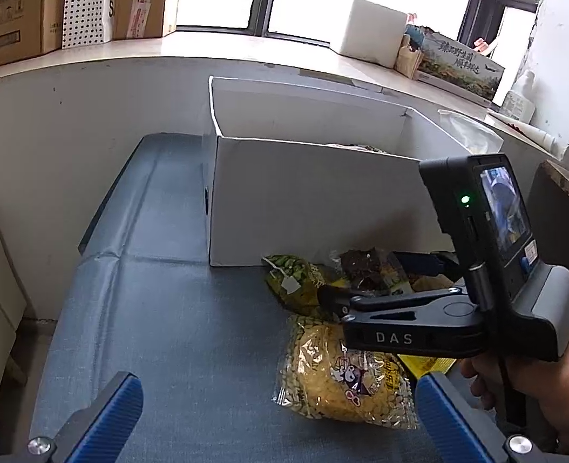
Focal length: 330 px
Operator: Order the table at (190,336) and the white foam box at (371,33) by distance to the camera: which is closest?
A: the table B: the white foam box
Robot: A
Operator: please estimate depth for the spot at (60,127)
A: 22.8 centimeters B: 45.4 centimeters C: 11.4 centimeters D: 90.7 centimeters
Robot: B
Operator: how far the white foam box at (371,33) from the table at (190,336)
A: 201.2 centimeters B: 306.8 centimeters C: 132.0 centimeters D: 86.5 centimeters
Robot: D
